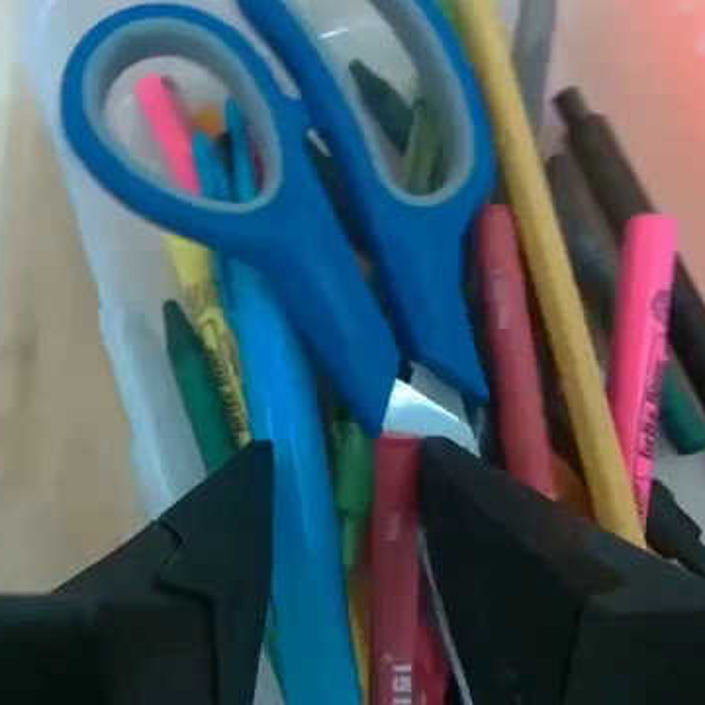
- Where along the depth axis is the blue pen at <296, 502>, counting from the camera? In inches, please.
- Around 3.9 inches.
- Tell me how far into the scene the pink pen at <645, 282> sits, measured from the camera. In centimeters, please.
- Its depth is about 11.3 centimeters.
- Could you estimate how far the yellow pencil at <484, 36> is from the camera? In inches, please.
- That's 4.7 inches.
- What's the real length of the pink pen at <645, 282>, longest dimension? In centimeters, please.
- Best guess, 4.7 centimeters.
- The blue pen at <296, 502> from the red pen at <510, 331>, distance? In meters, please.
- Roughly 0.047 meters in a straight line.
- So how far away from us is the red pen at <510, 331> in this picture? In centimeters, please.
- It's 11.0 centimeters away.
